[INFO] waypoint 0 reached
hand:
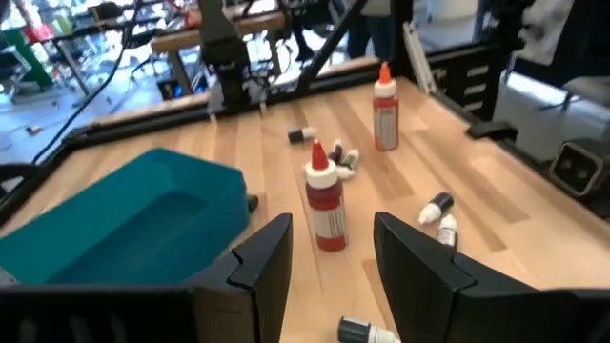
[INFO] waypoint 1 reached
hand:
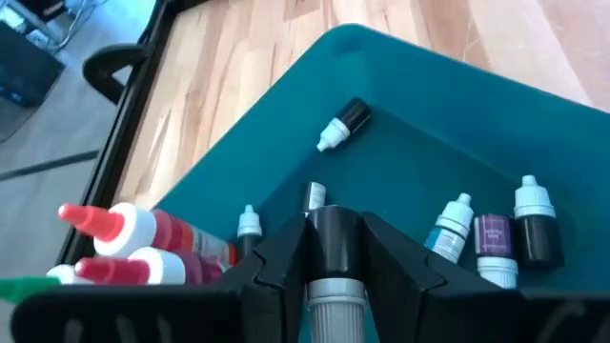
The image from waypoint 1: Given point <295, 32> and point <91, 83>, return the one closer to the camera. Point <295, 32>.
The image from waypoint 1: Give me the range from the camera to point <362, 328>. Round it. About 9cm.
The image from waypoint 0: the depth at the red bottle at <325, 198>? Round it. About 27cm.
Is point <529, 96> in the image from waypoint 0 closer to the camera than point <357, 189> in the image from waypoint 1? No.
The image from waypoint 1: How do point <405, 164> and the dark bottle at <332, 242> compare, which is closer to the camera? The dark bottle at <332, 242>.
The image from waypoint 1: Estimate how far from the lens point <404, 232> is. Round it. About 19cm.
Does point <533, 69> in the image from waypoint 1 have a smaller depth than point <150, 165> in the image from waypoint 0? Yes.
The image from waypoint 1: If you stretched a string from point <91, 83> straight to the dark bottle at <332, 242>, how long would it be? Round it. About 46cm.
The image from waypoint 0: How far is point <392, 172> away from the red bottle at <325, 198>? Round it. About 16cm.
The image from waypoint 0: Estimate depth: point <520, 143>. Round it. About 175cm.
